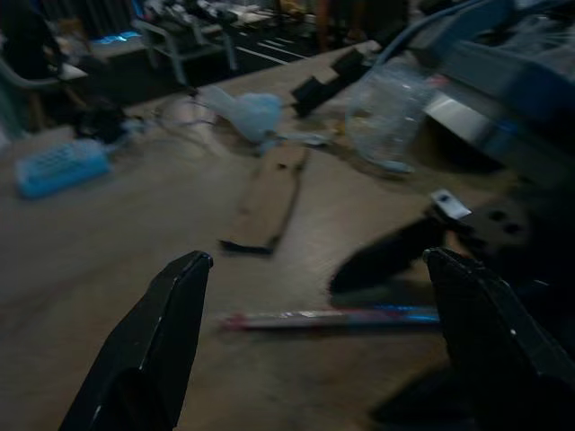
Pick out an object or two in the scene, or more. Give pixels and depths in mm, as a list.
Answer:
- wrapper (332, 318): 209 mm

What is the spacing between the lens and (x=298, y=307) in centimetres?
22.0

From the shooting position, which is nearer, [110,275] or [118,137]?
[110,275]

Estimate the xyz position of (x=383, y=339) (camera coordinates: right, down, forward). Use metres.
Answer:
(0.049, 0.068, 0.197)

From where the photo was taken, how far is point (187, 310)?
83 millimetres

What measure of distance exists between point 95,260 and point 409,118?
278 mm

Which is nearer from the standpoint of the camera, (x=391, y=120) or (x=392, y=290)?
(x=392, y=290)

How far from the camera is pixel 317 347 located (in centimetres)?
19.9

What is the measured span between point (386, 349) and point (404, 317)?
0.069ft

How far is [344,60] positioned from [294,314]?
0.320 metres

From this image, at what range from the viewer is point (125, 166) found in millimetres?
400

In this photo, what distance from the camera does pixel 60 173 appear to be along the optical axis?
380 mm

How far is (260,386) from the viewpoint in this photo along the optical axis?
186mm

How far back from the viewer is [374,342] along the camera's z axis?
196 millimetres

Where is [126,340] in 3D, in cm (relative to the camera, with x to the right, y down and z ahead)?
(-3.2, 2.5, 7.1)

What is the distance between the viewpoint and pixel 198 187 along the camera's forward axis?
34.8cm

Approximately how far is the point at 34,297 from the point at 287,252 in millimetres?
181

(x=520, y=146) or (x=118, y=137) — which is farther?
(x=118, y=137)
